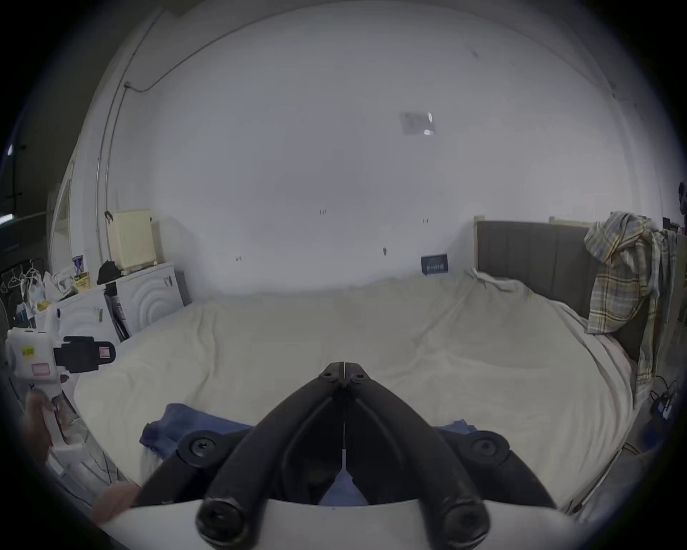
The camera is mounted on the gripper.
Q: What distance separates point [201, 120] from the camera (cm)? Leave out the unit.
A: 105.3
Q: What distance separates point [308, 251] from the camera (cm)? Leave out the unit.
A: 124.5
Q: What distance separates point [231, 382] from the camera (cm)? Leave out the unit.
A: 44.0
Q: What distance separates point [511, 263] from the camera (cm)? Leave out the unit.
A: 71.7
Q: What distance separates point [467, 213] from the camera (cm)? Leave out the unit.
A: 109.9
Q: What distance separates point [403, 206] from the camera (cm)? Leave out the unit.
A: 113.6
